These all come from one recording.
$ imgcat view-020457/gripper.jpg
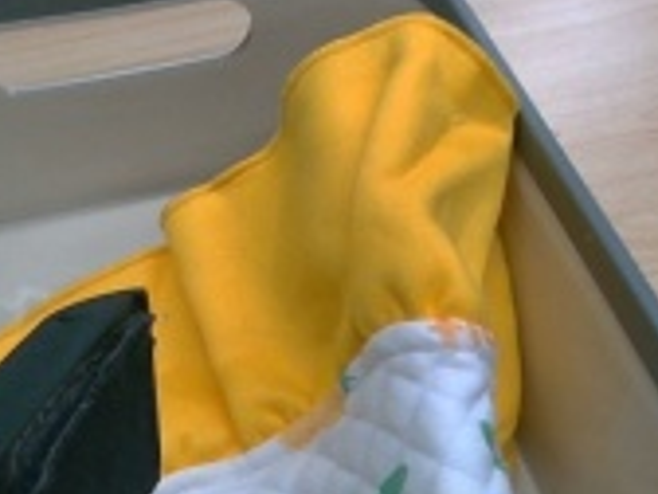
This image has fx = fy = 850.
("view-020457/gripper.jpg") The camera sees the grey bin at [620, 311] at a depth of 18.6 cm.
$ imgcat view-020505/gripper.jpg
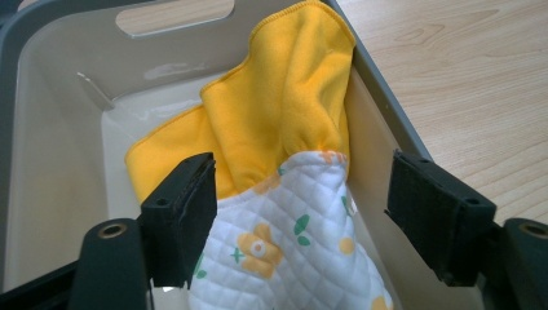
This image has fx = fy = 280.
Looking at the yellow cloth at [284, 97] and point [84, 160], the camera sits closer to the yellow cloth at [284, 97].
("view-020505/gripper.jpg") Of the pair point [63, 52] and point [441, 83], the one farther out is point [441, 83].
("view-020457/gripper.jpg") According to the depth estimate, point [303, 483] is 19.1 cm from the camera.
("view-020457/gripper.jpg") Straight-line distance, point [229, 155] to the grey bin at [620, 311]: 16.7 cm.
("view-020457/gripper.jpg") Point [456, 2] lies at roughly 24.8 cm from the camera.
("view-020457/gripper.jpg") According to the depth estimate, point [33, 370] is 8.0 cm from the camera.
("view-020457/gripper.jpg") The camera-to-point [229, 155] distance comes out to 31.0 cm.
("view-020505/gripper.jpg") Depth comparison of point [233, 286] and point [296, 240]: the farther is point [233, 286].
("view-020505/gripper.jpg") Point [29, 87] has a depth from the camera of 16.1 cm.
